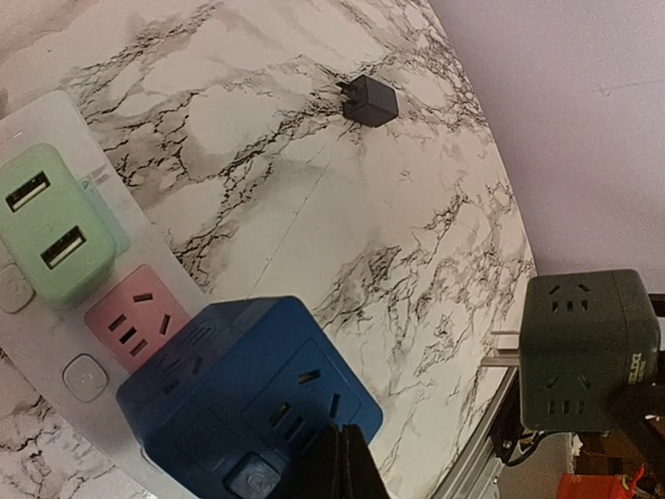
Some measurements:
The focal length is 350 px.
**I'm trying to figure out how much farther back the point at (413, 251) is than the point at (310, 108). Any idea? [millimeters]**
around 50 mm

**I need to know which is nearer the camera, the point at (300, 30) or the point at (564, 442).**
the point at (300, 30)

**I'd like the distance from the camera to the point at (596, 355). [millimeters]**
around 99 mm

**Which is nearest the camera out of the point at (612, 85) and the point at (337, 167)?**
the point at (337, 167)

